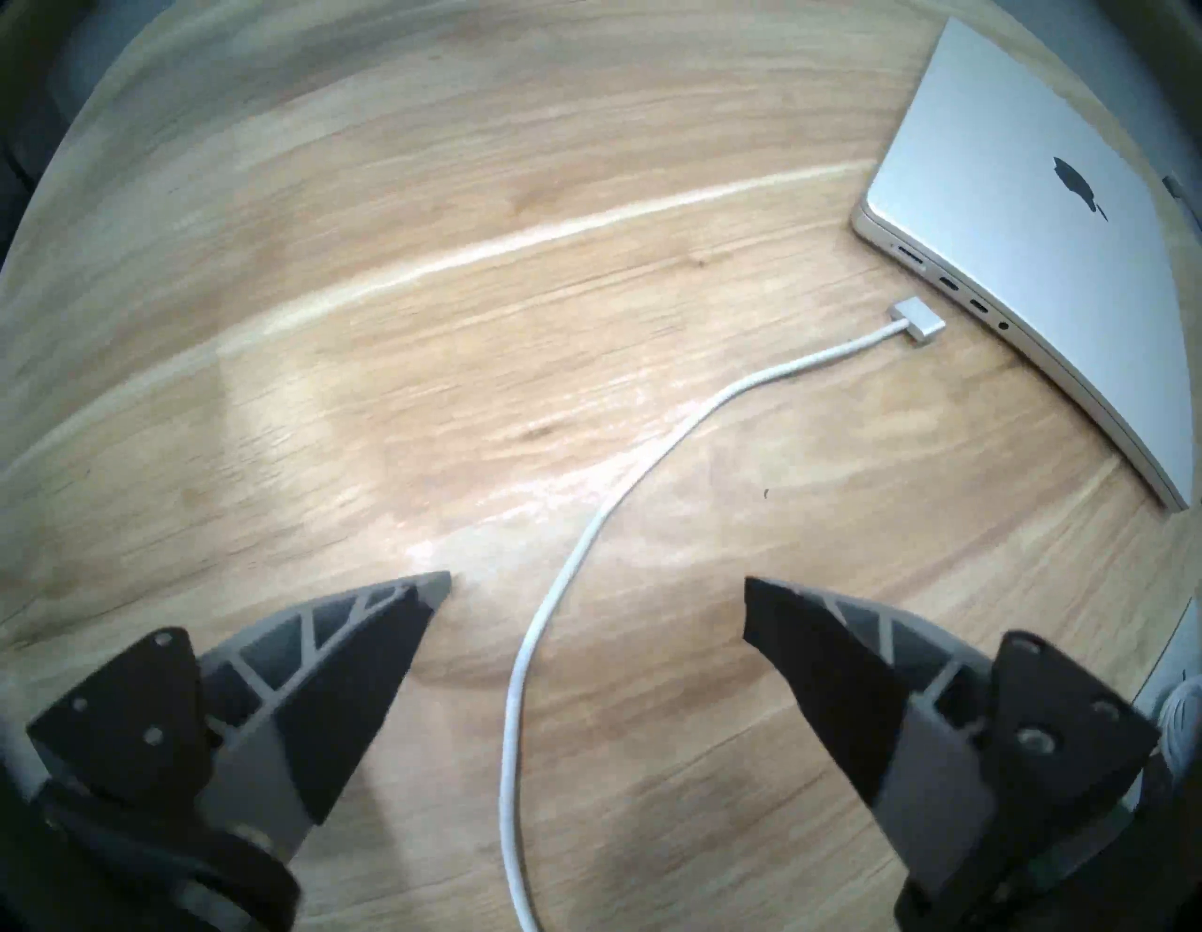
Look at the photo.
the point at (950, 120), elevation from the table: 1.7 cm
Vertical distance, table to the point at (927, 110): 1.7 cm
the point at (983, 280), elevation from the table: 1.7 cm
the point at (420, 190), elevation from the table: 0.0 cm
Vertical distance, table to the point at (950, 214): 1.7 cm
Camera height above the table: 13.2 cm
